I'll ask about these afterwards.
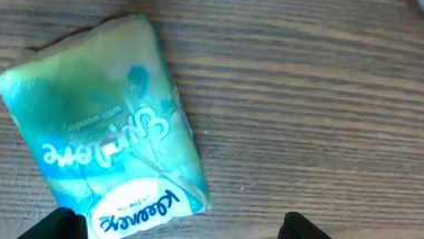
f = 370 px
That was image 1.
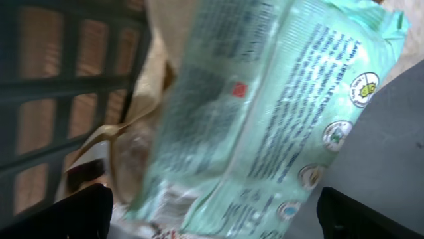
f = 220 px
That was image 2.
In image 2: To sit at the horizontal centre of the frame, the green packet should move left.
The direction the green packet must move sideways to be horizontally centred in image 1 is right.
